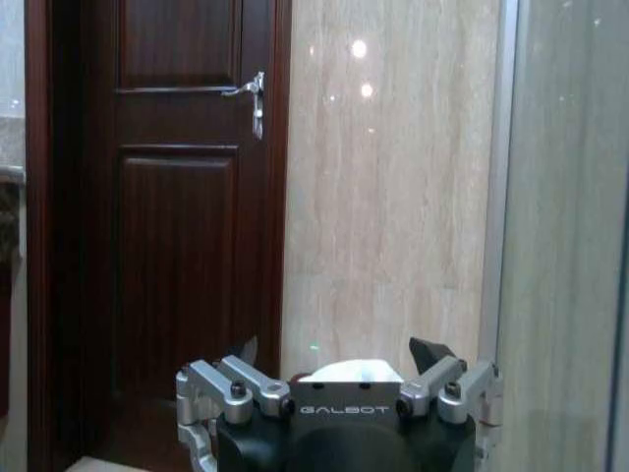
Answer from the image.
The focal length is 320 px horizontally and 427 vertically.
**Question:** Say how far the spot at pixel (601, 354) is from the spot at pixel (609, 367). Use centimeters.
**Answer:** 1.5 cm

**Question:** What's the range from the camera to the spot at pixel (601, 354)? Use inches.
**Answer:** 16.1 in

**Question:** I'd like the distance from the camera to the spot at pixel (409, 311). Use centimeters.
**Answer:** 80.8 cm

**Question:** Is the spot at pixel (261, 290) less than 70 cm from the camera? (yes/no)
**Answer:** no

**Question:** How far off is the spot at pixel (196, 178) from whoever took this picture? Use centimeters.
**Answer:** 101.6 cm

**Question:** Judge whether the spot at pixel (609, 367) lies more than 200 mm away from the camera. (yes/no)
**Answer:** yes

